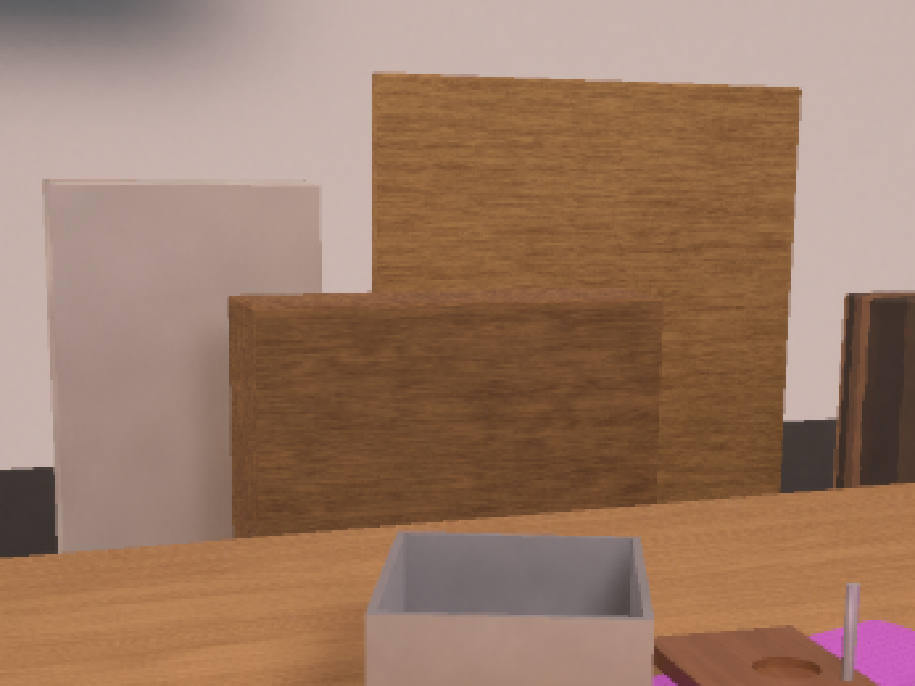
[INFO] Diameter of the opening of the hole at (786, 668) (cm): 4.8
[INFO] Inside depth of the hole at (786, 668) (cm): 0.7
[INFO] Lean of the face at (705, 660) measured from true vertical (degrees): 90
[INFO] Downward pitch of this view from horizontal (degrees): 8
